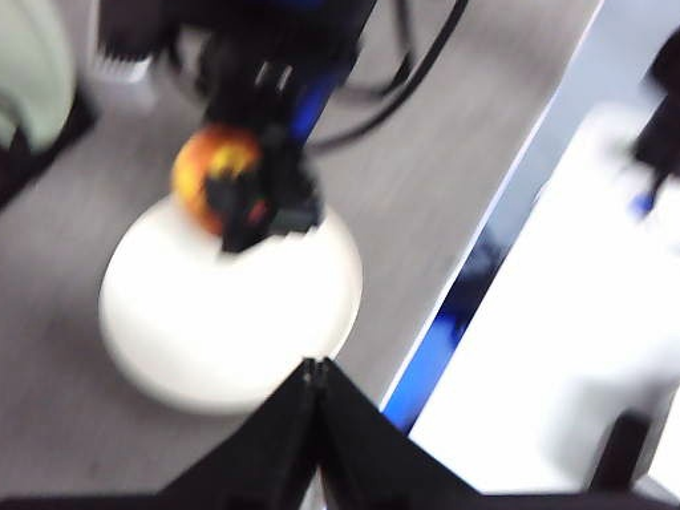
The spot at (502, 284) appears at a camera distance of 490 millimeters.
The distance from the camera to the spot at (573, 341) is 468 millimeters.
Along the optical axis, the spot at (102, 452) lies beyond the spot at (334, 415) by 329 millimeters.
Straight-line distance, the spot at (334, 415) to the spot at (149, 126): 519 millimeters.
